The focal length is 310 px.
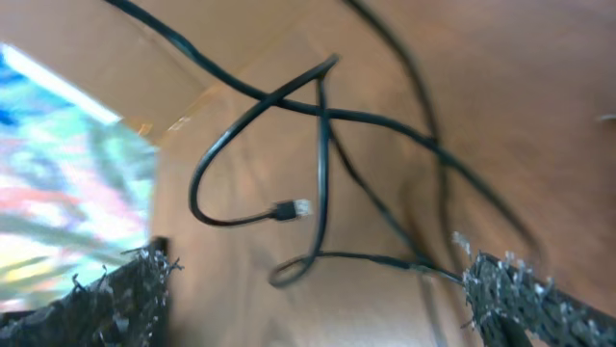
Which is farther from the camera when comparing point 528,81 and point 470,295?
point 528,81

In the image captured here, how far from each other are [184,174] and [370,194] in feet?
1.383

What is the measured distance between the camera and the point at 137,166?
84.8 centimetres

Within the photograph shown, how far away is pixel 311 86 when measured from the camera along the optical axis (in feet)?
1.704

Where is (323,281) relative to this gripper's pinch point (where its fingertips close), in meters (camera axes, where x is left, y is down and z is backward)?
(-0.019, 0.077, -0.221)

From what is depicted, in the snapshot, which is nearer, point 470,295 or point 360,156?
point 470,295

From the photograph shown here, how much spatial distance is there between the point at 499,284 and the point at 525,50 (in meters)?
0.338

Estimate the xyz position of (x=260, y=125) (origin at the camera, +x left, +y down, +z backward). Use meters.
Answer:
(0.078, -0.080, -0.546)

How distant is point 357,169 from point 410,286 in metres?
0.147

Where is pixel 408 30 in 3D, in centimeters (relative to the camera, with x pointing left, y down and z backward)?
(-14.9, -20.3, -44.7)

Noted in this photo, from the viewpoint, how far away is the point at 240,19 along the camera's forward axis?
26.56 inches

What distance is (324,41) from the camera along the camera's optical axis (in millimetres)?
572

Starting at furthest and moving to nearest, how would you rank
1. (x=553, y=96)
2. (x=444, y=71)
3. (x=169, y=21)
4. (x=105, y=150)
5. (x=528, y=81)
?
(x=105, y=150) > (x=169, y=21) > (x=444, y=71) > (x=528, y=81) > (x=553, y=96)

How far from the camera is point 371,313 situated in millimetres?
272

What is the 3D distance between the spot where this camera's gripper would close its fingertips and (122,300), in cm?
5.0

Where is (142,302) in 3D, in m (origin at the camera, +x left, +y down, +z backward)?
(0.047, 0.038, -0.091)

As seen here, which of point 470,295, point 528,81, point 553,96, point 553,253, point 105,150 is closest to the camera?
point 470,295

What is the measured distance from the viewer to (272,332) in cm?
31.8

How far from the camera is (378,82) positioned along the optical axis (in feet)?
1.396

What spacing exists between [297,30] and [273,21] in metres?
0.071

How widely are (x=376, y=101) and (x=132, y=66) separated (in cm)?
56.2

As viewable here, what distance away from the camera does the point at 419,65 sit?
1.304ft

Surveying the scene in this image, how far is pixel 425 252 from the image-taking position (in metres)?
0.272

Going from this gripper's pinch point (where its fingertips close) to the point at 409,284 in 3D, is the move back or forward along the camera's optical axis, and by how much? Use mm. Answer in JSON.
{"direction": "forward", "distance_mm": 172}

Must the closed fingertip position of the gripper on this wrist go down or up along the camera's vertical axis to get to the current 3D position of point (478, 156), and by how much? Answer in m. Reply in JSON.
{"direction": "up", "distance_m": 0.049}

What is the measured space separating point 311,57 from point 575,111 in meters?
0.409
